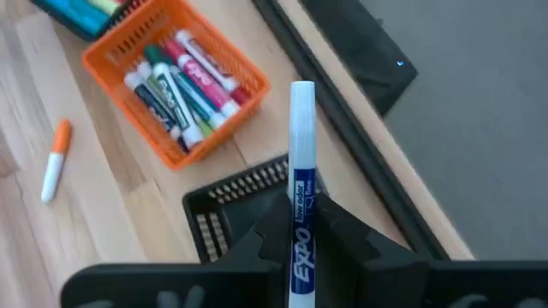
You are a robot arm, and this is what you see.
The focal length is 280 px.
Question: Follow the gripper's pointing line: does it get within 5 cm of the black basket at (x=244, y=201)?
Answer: no

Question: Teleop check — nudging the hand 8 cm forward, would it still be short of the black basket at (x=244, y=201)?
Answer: yes

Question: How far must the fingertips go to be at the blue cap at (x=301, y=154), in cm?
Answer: It measures 2.3 cm.

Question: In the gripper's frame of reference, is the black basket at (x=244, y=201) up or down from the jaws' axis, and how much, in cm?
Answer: It's 8.1 cm down in the gripper's frame.

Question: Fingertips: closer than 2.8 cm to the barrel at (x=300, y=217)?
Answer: yes

